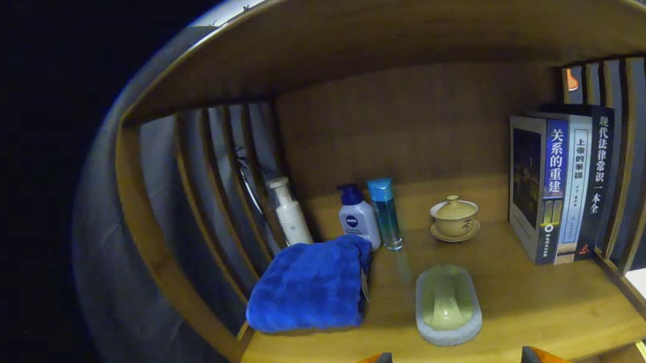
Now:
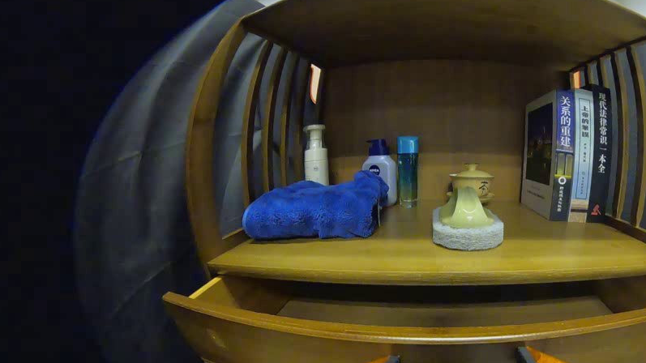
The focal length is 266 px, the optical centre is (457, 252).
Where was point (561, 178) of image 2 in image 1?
[547, 226]
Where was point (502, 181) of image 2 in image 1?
[488, 202]
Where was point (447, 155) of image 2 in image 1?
[426, 184]
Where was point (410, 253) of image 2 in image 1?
[400, 352]
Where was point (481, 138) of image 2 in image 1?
[462, 159]
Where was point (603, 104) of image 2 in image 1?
[604, 132]
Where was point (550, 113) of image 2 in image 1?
[539, 147]
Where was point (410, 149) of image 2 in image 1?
[385, 196]
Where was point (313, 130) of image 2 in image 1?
[277, 187]
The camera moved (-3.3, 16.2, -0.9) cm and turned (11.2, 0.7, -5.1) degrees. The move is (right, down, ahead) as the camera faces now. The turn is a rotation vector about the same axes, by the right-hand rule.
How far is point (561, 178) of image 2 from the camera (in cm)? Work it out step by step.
Match in image 1: (547, 226)
Lens distortion: too large to triangulate
Estimated depth ~ 35.3 cm
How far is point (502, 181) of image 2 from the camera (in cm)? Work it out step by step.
Match in image 1: (488, 202)
Lens distortion: too large to triangulate
Estimated depth ~ 51.8 cm
